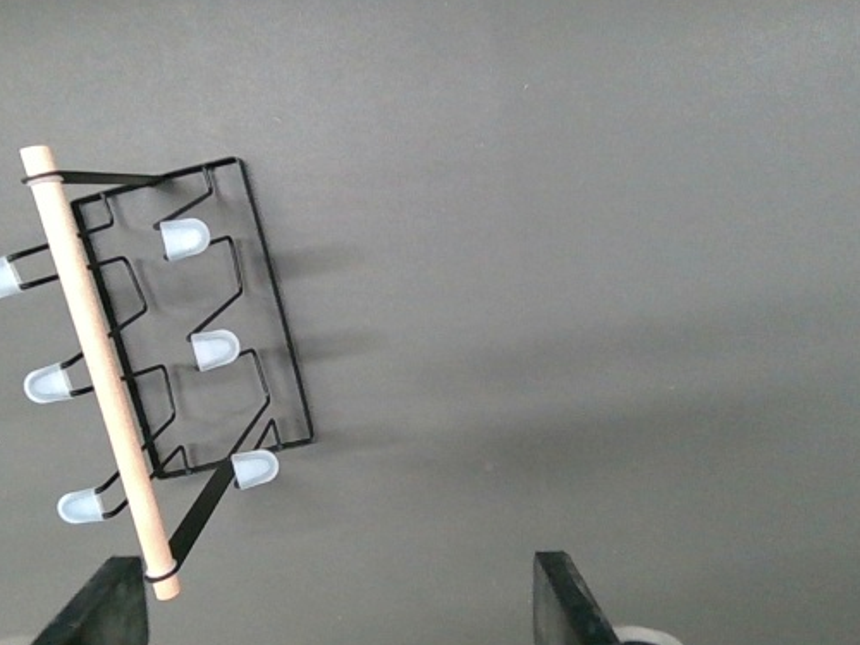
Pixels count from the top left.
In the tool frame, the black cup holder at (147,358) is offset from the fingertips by 17.6 centimeters to the left, 2.1 centimeters up and 36.2 centimeters forward.
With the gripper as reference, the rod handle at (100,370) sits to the left.
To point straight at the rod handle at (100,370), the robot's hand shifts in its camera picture up.
